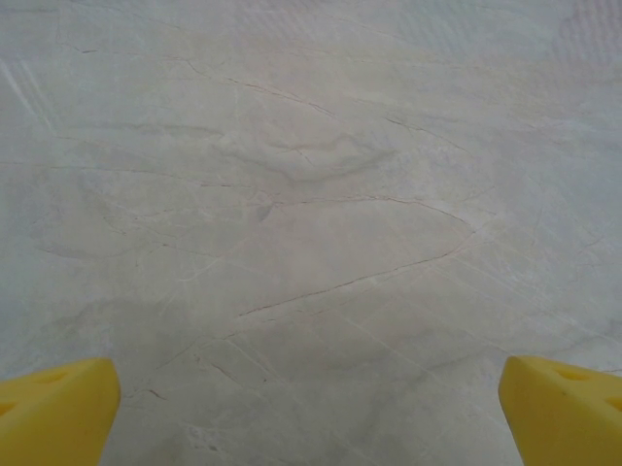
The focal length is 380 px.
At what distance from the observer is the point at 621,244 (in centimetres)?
18.8

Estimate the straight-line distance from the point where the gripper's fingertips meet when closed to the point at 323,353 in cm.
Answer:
5.3

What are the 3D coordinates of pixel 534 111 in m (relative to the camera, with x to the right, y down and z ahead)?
(0.151, -0.081, 0.249)

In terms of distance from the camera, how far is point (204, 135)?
0.210 m

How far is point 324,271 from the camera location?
0.544 feet

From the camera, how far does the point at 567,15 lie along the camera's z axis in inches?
13.43

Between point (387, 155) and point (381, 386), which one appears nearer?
point (381, 386)

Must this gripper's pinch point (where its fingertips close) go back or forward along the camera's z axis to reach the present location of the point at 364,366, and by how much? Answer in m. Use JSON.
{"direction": "forward", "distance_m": 0.050}

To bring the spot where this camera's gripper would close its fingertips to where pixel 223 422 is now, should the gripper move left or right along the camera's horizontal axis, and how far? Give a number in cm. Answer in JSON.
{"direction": "left", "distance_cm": 2.9}

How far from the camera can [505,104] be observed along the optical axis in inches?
9.86

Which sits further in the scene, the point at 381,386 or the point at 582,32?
the point at 582,32

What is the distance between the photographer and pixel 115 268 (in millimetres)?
159

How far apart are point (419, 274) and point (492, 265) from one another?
36 mm

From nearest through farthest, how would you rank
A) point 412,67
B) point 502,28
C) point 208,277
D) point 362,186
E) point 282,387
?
point 282,387
point 208,277
point 362,186
point 412,67
point 502,28

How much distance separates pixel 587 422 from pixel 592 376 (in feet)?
0.048

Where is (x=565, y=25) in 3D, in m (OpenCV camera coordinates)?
(0.225, -0.181, 0.327)

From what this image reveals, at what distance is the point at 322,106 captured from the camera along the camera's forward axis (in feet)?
0.766

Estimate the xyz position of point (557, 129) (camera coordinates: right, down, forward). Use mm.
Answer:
(159, -66, 239)

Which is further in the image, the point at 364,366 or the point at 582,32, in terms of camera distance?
the point at 582,32

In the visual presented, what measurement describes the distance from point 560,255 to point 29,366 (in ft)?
0.745

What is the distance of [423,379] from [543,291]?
73mm

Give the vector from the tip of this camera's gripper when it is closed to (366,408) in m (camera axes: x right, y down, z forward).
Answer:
(0.021, 0.026, 0.042)

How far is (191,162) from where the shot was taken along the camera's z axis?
19.7 centimetres

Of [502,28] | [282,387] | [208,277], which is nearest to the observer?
[282,387]

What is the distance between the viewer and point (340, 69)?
10.22 inches

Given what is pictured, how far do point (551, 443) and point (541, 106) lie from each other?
24.4cm

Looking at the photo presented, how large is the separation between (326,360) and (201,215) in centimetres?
8.7
